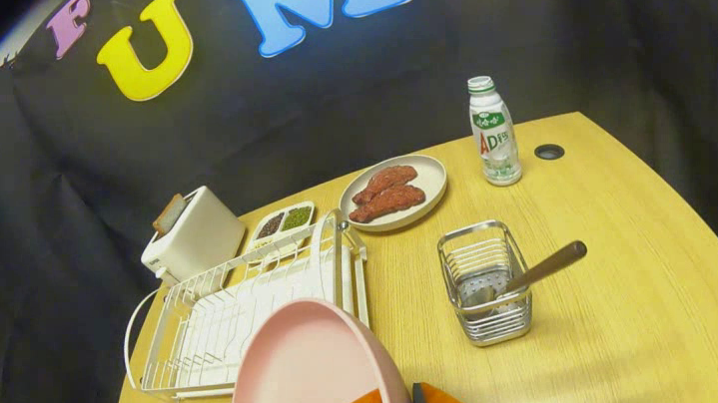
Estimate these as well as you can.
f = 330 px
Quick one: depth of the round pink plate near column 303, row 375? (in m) Around 0.190 m.
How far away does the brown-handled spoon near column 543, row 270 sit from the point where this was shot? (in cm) Around 19.8 cm.
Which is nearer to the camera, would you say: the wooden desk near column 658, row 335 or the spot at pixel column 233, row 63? The wooden desk near column 658, row 335.
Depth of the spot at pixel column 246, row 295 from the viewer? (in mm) Around 533 mm.
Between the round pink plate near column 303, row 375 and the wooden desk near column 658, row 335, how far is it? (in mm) Around 321 mm.
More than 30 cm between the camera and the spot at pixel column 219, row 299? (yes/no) Yes.
